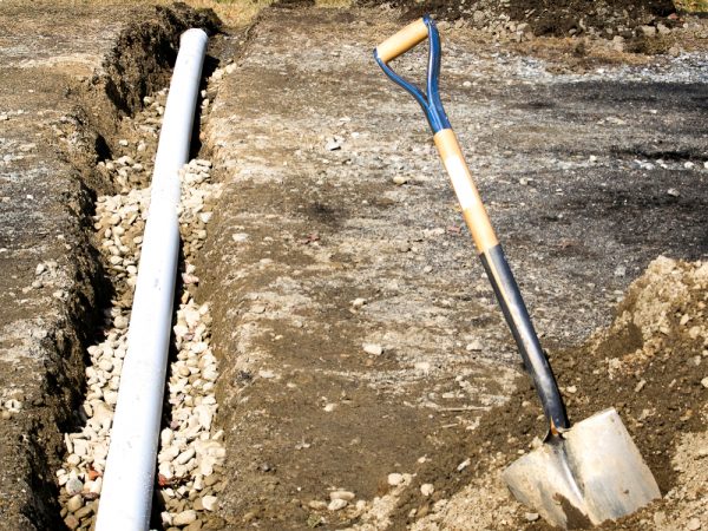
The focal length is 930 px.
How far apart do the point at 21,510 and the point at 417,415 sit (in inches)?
72.1

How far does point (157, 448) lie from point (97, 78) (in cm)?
464

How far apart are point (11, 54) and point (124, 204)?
296 centimetres

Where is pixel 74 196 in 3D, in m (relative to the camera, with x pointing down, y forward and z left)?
(-0.48, 6.54, 1.96)

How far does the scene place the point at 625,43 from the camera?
9125 millimetres

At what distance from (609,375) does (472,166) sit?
3009 mm

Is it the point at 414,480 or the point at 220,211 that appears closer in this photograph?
the point at 414,480

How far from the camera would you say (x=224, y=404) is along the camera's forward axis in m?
4.80

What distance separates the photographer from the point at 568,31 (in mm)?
9305

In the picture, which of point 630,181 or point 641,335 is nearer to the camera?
point 641,335

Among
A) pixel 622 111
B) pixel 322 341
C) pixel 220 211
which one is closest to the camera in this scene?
pixel 322 341

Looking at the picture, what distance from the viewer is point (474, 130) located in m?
7.47

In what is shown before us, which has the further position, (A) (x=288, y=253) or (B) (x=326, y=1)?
(B) (x=326, y=1)

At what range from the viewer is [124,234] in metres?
6.47

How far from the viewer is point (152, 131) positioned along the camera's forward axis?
26.4 feet

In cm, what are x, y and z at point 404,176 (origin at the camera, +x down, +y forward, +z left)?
(-65, 674, -36)

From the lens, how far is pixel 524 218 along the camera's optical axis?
20.5ft

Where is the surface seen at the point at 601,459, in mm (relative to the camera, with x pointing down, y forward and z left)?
(752, 3604, -958)

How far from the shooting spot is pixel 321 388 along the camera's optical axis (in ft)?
15.5

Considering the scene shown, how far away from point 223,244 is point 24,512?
7.78ft

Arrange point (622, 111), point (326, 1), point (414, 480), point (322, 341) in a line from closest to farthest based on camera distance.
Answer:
point (414, 480) → point (322, 341) → point (622, 111) → point (326, 1)

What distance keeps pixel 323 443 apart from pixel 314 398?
0.31 meters

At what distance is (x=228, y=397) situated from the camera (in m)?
4.80
